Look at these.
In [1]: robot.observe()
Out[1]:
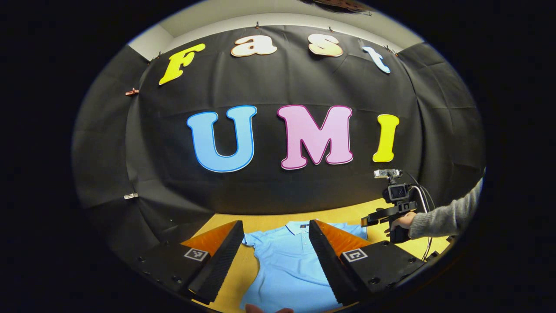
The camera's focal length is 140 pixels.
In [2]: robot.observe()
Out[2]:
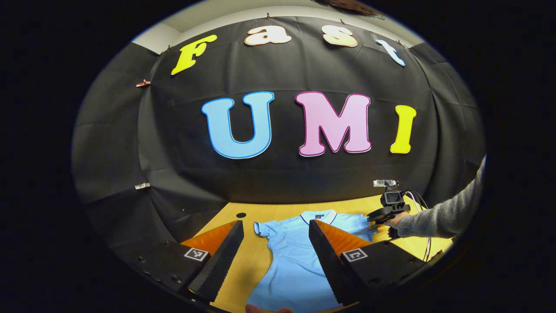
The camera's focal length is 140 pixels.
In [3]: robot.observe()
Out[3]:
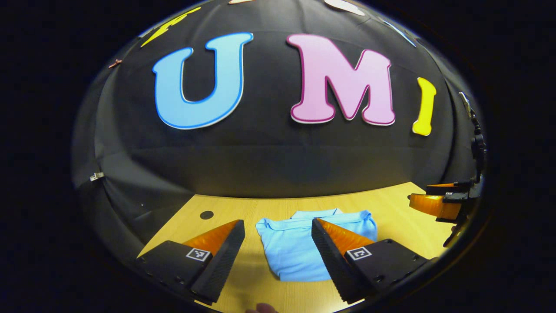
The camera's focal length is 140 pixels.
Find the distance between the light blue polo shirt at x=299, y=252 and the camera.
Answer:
around 257 mm
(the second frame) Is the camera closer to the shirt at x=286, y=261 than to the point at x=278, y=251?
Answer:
yes
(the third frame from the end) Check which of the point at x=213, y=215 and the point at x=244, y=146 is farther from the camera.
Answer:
the point at x=213, y=215
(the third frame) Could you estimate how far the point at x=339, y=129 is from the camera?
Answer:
around 358 mm
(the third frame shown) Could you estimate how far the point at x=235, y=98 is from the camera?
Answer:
around 316 mm
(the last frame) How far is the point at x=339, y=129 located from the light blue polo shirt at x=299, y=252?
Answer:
around 379 mm
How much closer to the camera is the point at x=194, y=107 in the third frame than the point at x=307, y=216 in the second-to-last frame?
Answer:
282 mm
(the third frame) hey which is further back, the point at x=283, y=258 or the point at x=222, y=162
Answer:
the point at x=222, y=162
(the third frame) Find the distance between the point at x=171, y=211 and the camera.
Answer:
around 489 mm
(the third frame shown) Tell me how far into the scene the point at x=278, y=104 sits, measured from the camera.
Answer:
around 330 mm
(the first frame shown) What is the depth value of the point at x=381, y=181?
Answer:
around 663 mm
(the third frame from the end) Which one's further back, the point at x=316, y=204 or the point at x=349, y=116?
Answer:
the point at x=316, y=204
